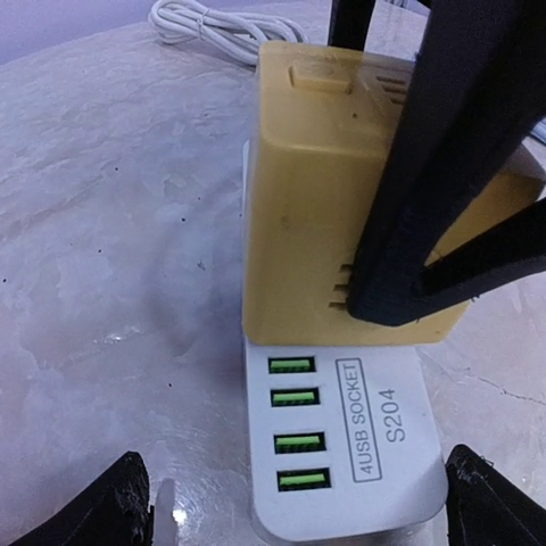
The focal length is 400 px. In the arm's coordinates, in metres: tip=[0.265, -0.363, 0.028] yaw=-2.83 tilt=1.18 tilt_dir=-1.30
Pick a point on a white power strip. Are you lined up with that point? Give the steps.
White power strip: pixel (348, 457)
Where the gripper would land if lowered vertically: (295, 472)
Offset right in the image: about 0.012 m
Offset up in the image: about 0.001 m
Image right, in the arm's axes = (cos(yaw), sin(yaw)) = (cos(-2.83), sin(-2.83)) = (-0.952, -0.307)
Image up, in the arm's axes = (-sin(yaw), cos(yaw)) = (0.307, -0.952)
Move = offset right * image right + offset up * image up = 0.012 * (-0.952, -0.307) + 0.001 * (0.307, -0.952) = (-0.011, -0.005) m
New position = tip + move = (0.265, -0.363) + (-0.011, -0.005) = (0.254, -0.368) m
Length of the move = sqrt((-0.011)^2 + (-0.005)^2) = 0.012 m
Lined up (within 0.02 m)? 0.012 < 0.02, so yes
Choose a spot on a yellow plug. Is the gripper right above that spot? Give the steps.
Yellow plug: pixel (330, 101)
Where the gripper would land if lowered vertically: (295, 472)
Offset right in the image: about 0.001 m
Offset up in the image: about 0.047 m
Image right, in the arm's axes = (cos(yaw), sin(yaw)) = (cos(-2.83), sin(-2.83)) = (-0.952, -0.307)
Image up, in the arm's axes = (-sin(yaw), cos(yaw)) = (0.307, -0.952)
Move = offset right * image right + offset up * image up = 0.001 * (-0.952, -0.307) + 0.047 * (0.307, -0.952) = (0.013, -0.045) m
New position = tip + move = (0.265, -0.363) + (0.013, -0.045) = (0.278, -0.408) m
Length of the move = sqrt(0.013^2 + (-0.045)^2) = 0.047 m
Lined up (within 0.02 m)? 0.047 >= 0.02, so no
